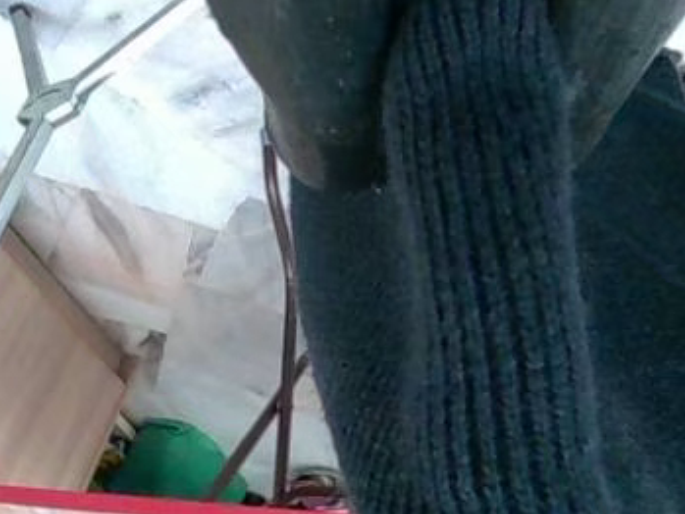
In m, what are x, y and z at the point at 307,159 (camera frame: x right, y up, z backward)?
(-0.004, 0.011, -0.085)

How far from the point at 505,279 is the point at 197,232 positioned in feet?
4.587

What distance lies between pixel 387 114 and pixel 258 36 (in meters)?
0.012

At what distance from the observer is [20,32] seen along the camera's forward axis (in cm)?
107.2

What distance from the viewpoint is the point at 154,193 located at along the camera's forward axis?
1378mm

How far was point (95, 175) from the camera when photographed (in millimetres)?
1382

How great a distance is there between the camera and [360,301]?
8.3 centimetres

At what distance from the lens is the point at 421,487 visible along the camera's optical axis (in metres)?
0.062

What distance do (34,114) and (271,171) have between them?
377 mm

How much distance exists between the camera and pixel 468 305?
2.29 inches

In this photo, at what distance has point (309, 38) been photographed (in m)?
0.062

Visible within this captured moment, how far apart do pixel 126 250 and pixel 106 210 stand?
4.01 inches

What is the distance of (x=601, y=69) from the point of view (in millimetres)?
67

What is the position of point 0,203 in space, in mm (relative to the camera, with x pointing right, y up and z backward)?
(-362, 58, -847)

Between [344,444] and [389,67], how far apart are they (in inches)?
1.40

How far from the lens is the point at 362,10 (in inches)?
2.38

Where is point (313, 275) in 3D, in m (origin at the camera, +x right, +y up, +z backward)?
(-0.003, -0.002, -0.093)
